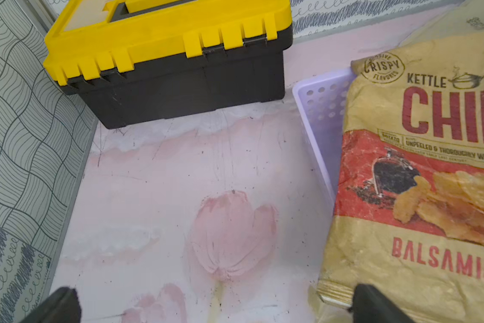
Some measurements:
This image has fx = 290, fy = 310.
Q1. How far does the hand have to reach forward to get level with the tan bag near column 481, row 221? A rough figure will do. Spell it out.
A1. Eleven centimetres

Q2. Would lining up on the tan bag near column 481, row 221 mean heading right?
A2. Yep

